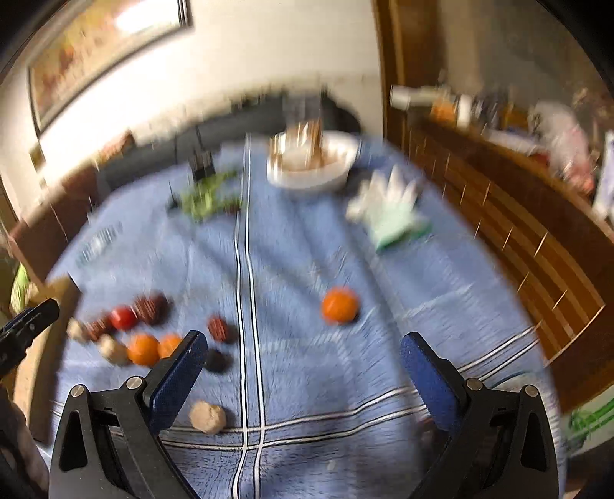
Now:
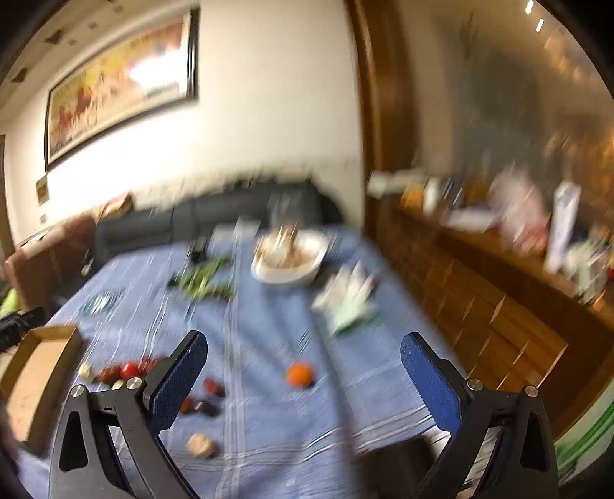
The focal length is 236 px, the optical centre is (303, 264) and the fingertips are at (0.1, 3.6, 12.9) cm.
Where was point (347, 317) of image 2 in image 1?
[392, 229]
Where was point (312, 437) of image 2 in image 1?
[360, 400]
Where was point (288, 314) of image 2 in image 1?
[315, 225]
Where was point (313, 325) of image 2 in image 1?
[349, 238]
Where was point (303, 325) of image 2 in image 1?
[336, 238]
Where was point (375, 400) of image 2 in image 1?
[439, 342]
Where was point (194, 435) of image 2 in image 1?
[200, 403]
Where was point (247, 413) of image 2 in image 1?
[269, 365]
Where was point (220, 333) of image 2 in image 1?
[230, 256]
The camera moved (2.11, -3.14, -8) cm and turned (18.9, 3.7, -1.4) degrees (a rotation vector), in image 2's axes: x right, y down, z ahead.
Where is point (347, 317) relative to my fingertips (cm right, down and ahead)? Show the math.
In image 1: (392, 229)
Lens distortion: too large to triangulate
Depth by eye ≈ 34.0 cm
Right of the camera ≈ 6.6 cm
Down from the camera ≈ 7.8 cm
Offset = (right, down, depth) - fingertips = (6.6, 7.8, 34.0) - (0.1, 3.6, 12.9) = (6.5, 4.2, 21.1) cm
Between the fingers? no
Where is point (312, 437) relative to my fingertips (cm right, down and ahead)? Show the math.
In image 1: (360, 400)
Lens distortion: too large to triangulate
Depth by eye ≈ 19.1 cm
Right of the camera ≈ 0.9 cm
Down from the camera ≈ 17.4 cm
Offset = (right, down, depth) - fingertips = (0.9, 17.4, 19.1) - (0.1, 3.6, 12.9) = (0.8, 13.8, 6.2) cm
Between the fingers? no
